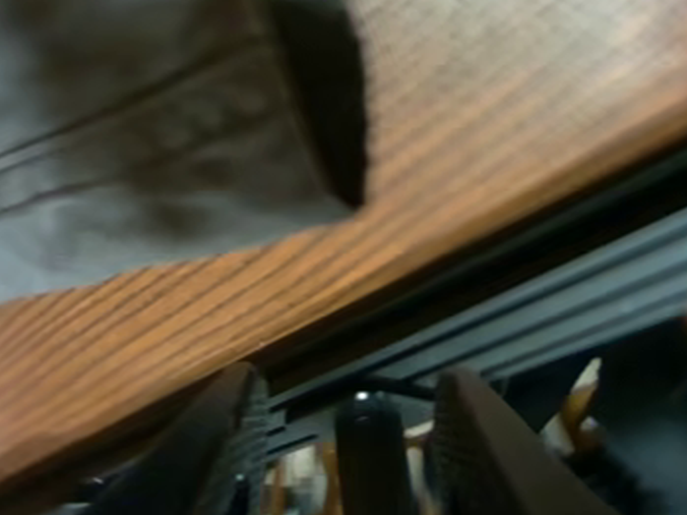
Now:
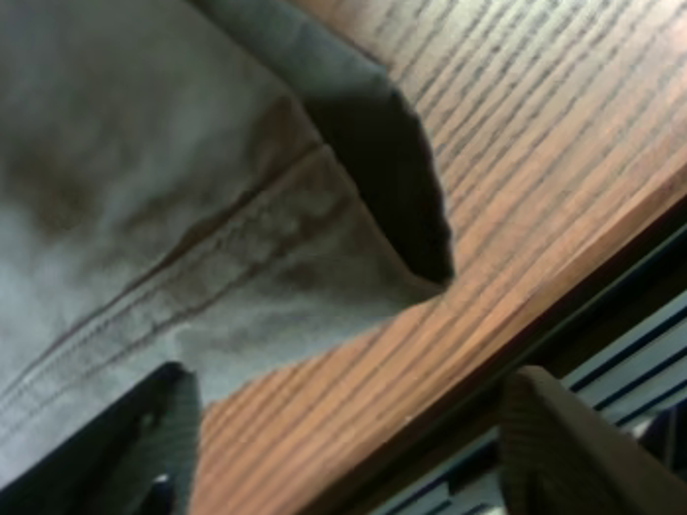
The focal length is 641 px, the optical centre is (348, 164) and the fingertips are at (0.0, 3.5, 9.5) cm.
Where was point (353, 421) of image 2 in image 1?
[207, 337]
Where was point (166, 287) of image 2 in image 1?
[57, 156]
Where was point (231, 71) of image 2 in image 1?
out of view
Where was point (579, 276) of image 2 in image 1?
[460, 240]
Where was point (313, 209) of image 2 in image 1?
[242, 106]
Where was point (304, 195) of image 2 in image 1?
[234, 89]
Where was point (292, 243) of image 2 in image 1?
[212, 136]
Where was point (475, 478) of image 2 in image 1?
[314, 411]
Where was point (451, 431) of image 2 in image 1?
[303, 362]
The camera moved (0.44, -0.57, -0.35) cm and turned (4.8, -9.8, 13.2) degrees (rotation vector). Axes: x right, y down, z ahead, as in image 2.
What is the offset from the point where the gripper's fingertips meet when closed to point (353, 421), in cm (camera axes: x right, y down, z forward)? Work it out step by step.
In image 1: (207, 337)
Lens distortion: small
With the camera's turn undone = (207, 337) rotated by (-4.8, 9.8, -13.2) degrees = (365, 408)
Shift in y = 408 - 421 = -13 px
Pixels from centre = 408 - 164 = 244 px
Depth = (focal length · move down - pixels from centre · move ahead) / shift = (641 · (-0.57) - 244 · (-0.35)) / (-13) = (-365.37 - (-85.4)) / (-13) = -279.97 / (-13) = 21.5 cm
Right of the camera = (x - centre x) · depth / focal length = (353 - 348) · 21.5 / 641 = 0.2 cm
Down from the camera = (y - centre y) · depth / focal length = (421 - 164) · 21.5 / 641 = 8.6 cm
Offset = (right, down, depth) - fingertips = (0.2, 8.6, 21.5) - (0.0, 3.5, 9.5) = (0.2, 5.1, 12.0) cm
Would closing now pinch that exact spot? no
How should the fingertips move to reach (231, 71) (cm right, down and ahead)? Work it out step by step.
In image 1: out of view, so can't triangulate
Estimated depth ≈ 10.6 cm
Right of the camera = (x - centre x) · depth / focal length = (231 - 348) · 10.6 / 641 = -1.9 cm
Down from the camera = (y - centre y) · depth / focal length = (71 - 164) · 10.6 / 641 = -1.5 cm
Offset = (right, down, depth) - fingertips = (-1.9, -1.5, 10.6) - (0.0, 3.5, 9.5) = (-1.9, -5.0, 1.1) cm
Would closing now pinch that exact spot? no
